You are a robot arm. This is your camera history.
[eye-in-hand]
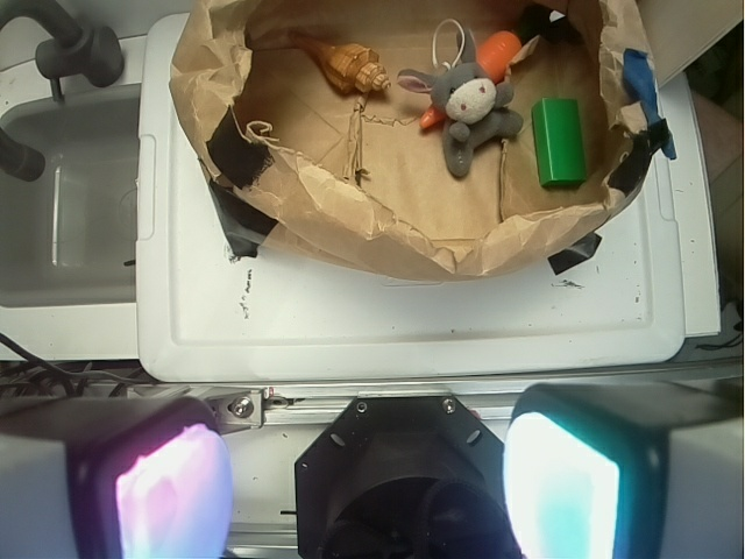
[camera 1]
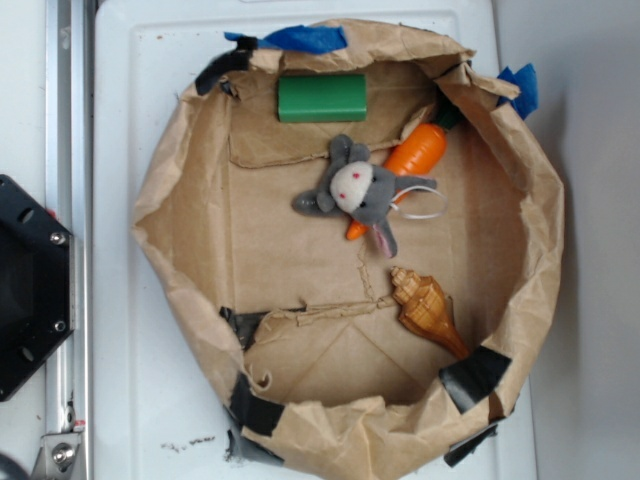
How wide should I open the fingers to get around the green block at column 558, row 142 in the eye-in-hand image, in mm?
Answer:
The green block at column 558, row 142 in the eye-in-hand image: about 34 mm.
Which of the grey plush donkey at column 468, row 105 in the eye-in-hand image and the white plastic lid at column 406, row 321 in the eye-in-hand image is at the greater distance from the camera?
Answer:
The white plastic lid is the farther one.
